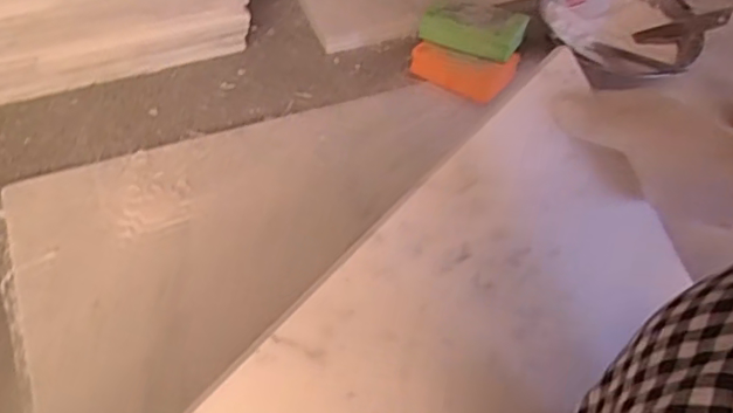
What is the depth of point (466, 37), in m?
0.663
